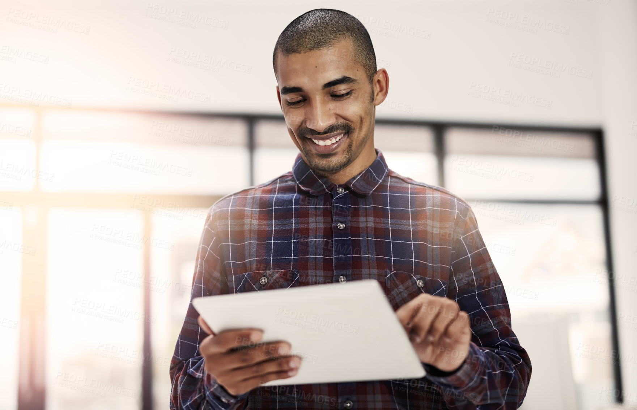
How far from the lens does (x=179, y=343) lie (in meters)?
1.07

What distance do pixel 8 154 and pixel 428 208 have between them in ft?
12.4

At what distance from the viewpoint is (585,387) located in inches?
176

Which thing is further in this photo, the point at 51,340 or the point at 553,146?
the point at 553,146

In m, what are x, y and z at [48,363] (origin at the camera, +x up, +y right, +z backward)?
(-1.16, -1.97, -3.92)

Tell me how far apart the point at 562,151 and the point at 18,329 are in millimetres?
4608

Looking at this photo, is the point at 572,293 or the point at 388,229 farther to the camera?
the point at 572,293

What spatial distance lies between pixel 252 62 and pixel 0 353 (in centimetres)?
286

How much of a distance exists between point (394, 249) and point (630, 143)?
13.6 feet

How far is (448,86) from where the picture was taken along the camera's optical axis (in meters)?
4.49

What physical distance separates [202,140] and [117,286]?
129 centimetres

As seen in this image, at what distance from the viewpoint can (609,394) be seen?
4.45 meters

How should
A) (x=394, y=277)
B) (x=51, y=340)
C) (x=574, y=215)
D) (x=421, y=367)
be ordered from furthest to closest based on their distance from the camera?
(x=574, y=215) > (x=51, y=340) > (x=394, y=277) > (x=421, y=367)

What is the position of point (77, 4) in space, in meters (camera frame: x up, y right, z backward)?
(1.53, -1.85, -4.12)

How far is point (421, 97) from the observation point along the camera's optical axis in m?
4.47

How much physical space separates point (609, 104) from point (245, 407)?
4631 mm

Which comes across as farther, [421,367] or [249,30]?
[249,30]

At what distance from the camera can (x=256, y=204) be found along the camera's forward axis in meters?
1.20

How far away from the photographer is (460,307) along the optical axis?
3.61ft

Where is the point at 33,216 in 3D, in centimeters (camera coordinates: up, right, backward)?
(-9, -211, -399)

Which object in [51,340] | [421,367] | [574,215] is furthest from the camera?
[574,215]

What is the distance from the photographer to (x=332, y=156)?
3.76 feet

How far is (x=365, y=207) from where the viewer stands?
118 centimetres
